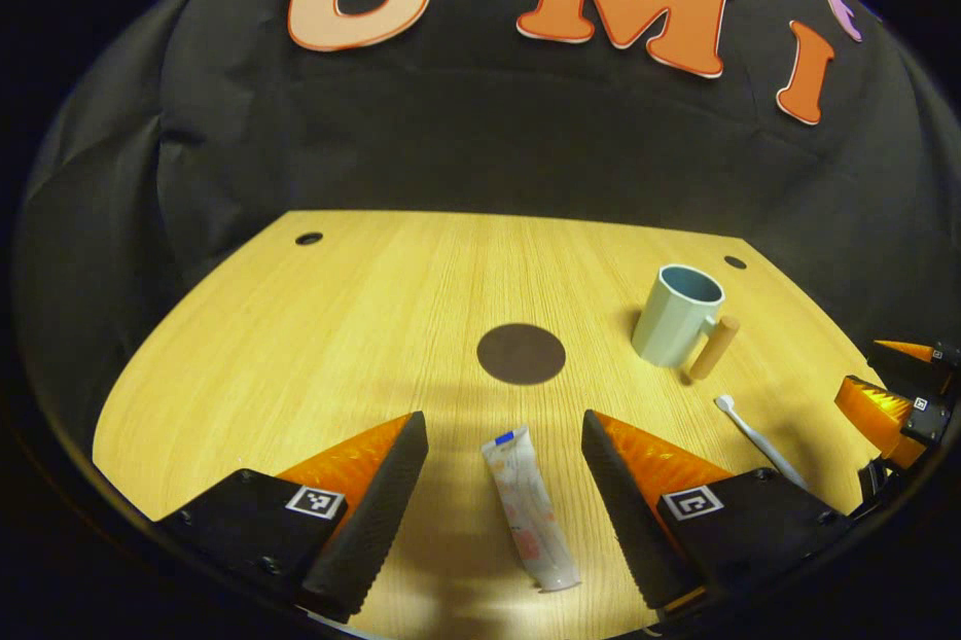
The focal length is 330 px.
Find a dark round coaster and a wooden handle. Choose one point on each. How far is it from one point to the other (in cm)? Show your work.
Dark round coaster: pixel (521, 353), depth ≈ 32.1 cm
Wooden handle: pixel (713, 349), depth ≈ 24.5 cm
Offset across the image ≈ 17.0 cm
Depth offset = 32.1 − 24.5 = 7.6 cm
Distance = √(offset across the image² + depth offset²) = √(17.0² + 7.6²) = 18.6 cm
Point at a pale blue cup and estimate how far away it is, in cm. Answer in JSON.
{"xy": [675, 314], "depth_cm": 27.2}
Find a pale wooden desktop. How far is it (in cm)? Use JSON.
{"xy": [340, 312], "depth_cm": 35.4}
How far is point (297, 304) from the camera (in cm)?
35.5
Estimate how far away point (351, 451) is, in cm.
9.7
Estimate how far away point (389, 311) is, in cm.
36.6
